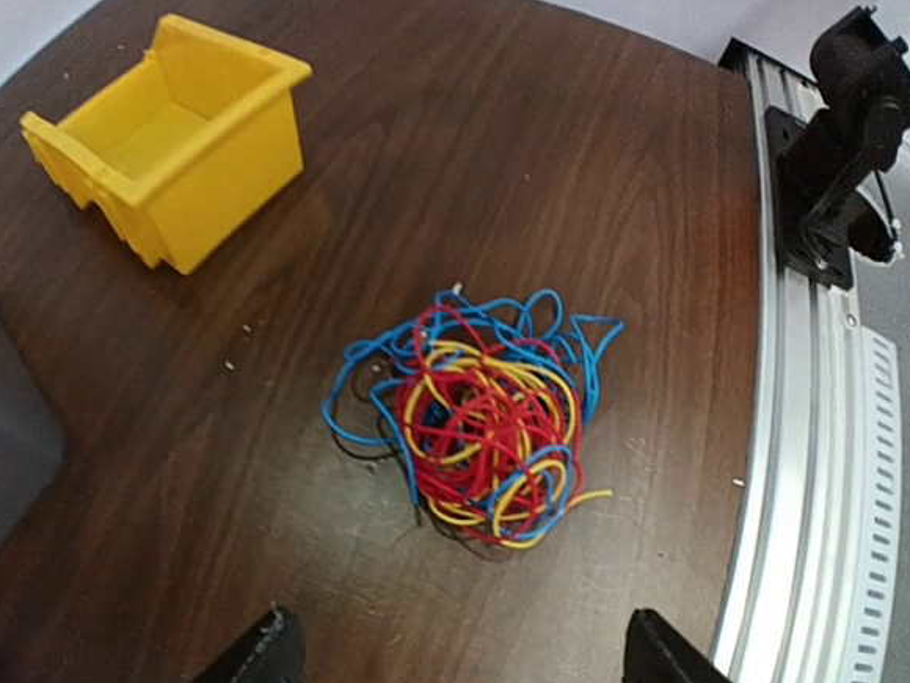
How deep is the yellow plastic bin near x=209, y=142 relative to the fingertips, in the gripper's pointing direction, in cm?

roughly 17.4 cm

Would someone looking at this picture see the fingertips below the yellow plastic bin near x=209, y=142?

yes

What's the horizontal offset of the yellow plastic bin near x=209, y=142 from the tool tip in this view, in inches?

4.7 in left

